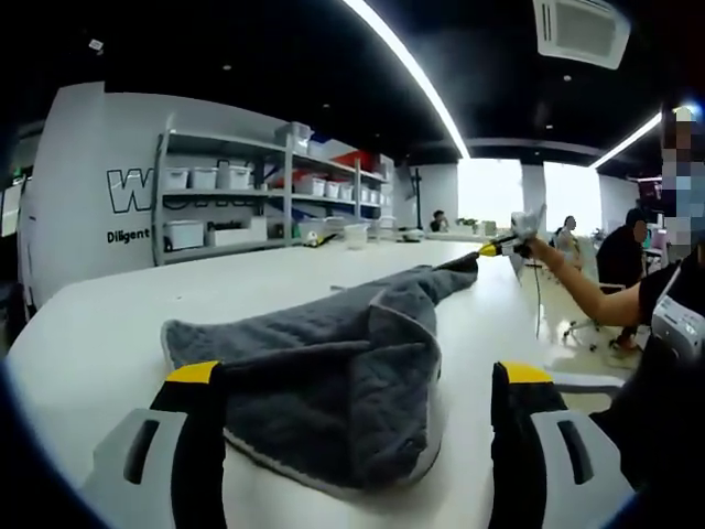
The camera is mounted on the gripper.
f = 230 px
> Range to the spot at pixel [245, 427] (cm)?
11.7 centimetres
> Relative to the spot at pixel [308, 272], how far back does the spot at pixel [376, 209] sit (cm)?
469.3 centimetres
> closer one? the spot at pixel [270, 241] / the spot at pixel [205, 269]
The spot at pixel [205, 269]
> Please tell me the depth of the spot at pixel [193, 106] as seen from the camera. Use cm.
183.8 centimetres
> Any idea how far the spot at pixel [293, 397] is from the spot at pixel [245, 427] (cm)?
4.7 centimetres
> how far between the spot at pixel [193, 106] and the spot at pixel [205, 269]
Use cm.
268.9 centimetres
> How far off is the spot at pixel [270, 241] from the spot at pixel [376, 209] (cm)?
331.3 centimetres
